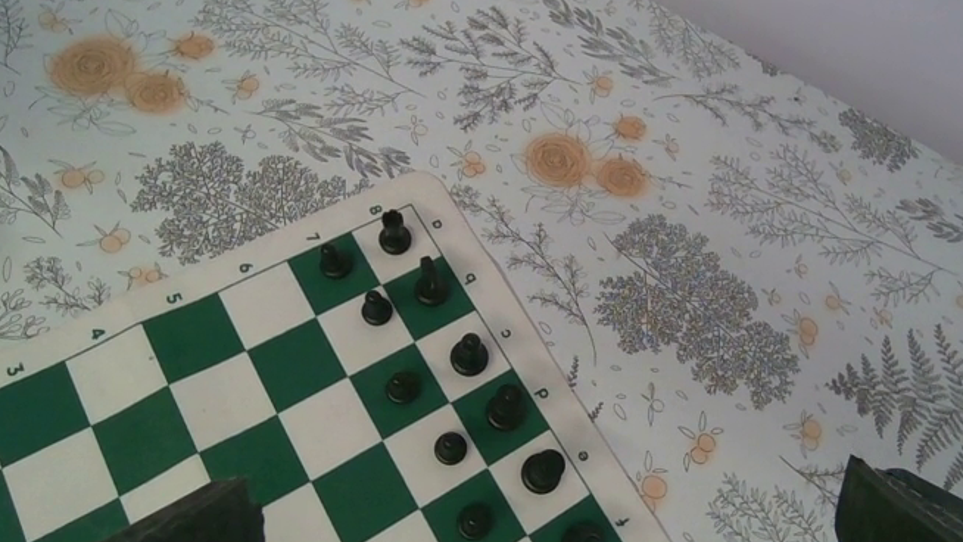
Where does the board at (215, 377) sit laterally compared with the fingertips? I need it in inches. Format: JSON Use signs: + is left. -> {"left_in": 6.7}
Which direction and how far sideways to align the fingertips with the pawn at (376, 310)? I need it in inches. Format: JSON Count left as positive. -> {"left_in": 3.8}
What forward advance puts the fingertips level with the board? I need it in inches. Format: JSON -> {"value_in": 7.2}
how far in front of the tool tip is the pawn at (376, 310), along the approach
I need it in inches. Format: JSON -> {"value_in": 8.4}
